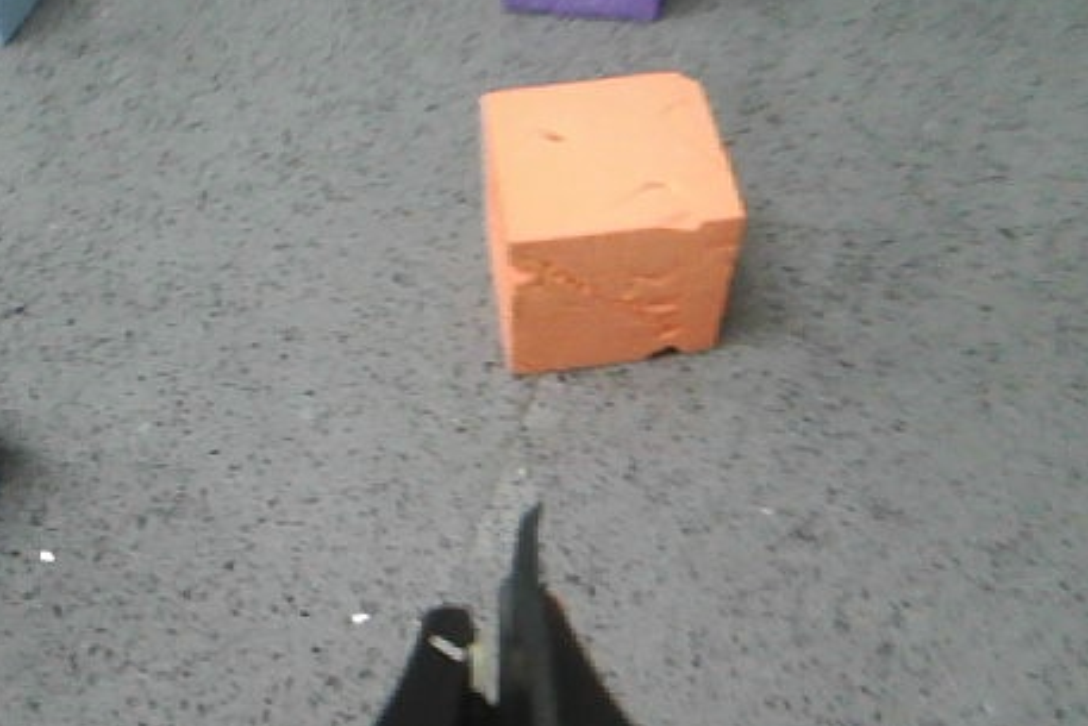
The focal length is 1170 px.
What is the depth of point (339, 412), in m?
0.35
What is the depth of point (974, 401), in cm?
34.0
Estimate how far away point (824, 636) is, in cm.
30.0
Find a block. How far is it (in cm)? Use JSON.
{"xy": [615, 210], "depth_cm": 30.8}
